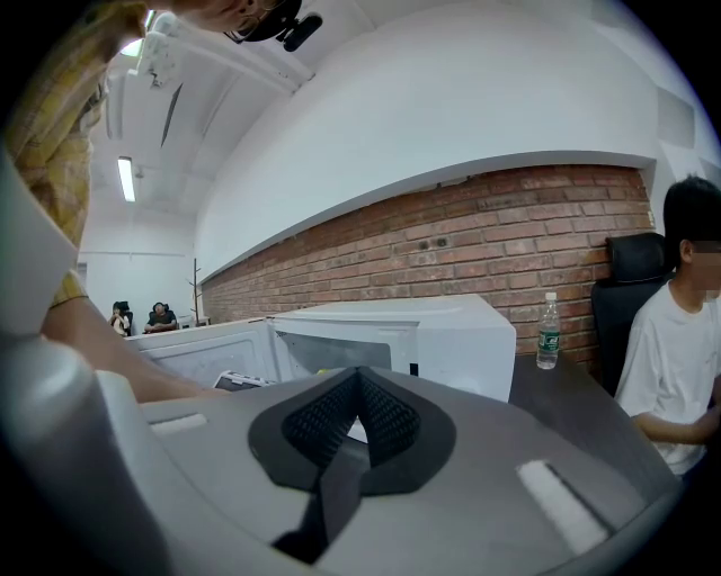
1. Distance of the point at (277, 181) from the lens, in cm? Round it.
94 cm
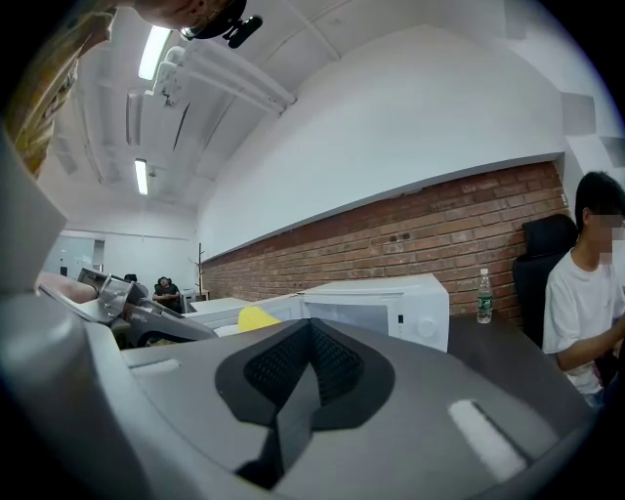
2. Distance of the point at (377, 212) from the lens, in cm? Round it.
81 cm
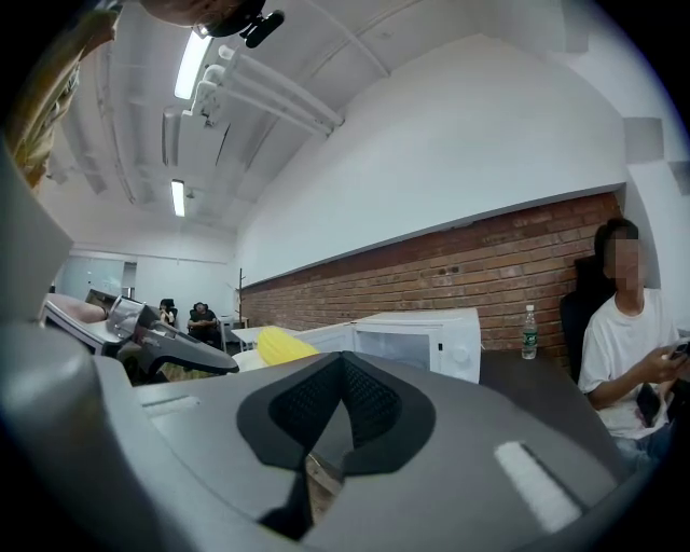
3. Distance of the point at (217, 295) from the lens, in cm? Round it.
330 cm
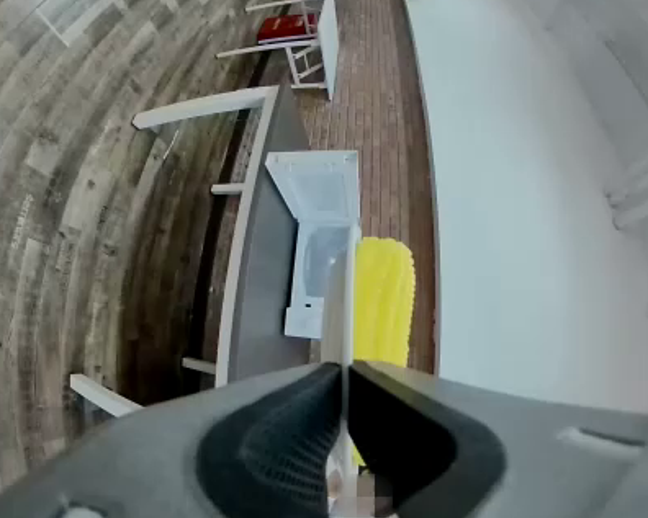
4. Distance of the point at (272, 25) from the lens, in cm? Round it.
175 cm
